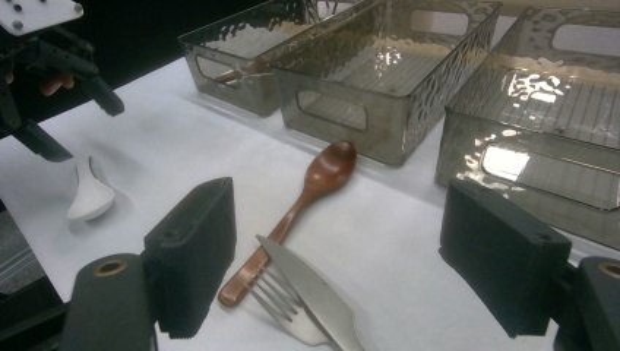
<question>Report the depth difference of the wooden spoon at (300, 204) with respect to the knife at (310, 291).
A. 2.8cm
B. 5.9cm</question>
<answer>B.</answer>
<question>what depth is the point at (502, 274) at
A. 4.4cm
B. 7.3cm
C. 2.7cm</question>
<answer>B.</answer>
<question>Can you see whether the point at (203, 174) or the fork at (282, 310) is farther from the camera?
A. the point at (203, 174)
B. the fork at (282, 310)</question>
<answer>A.</answer>
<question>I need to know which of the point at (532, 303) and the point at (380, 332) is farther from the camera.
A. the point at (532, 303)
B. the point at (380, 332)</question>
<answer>B.</answer>
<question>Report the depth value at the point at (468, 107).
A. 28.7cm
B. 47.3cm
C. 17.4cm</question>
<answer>A.</answer>
